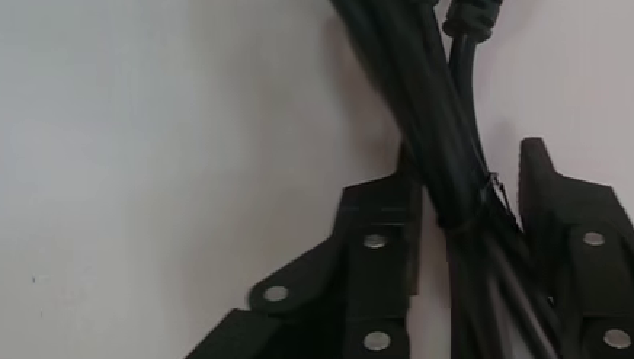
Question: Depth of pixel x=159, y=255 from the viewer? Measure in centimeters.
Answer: 15.6 cm

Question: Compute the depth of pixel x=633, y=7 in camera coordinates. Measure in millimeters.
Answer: 176 mm

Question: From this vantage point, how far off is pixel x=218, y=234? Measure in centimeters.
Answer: 15.8 cm

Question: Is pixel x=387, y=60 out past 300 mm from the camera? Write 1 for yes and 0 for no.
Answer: 0

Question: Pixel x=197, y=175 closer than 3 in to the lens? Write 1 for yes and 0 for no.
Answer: 0

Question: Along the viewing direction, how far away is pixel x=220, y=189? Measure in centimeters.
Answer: 15.9 cm

